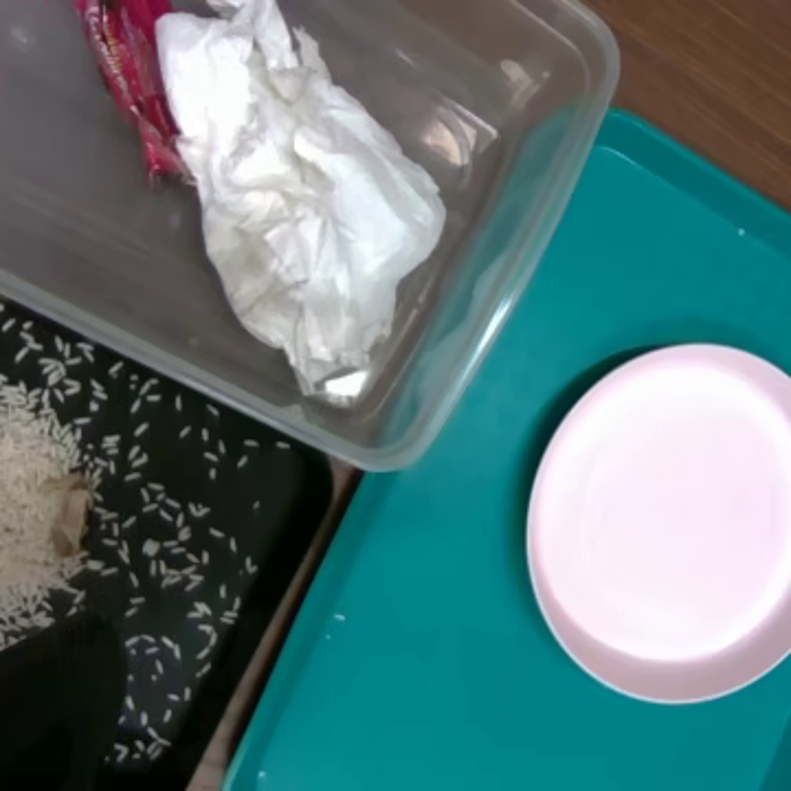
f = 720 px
In the wrist camera view, aligning the jaws with the red wrapper takes a move of 132 mm to the left and 74 mm up.
In the wrist camera view, aligning the jaws with the tissue at <321, 205> takes a move of 62 mm to the left and 13 mm up.
In the wrist camera view, aligning the jaws with the teal tray at <429, 693> takes a move of 20 mm to the left and 220 mm down.
The black tray at <269, 495> sits 258 mm from the gripper's fingertips.
The approach depth from the fingertips to the red wrapper is about 233 mm.
Moving straight along its axis, the tool tip reaches the level of the tissue at <321, 205> after 235 mm.
Depth-wise, along the approach, the teal tray at <429, 693> lies in front of the fingers by 186 mm.
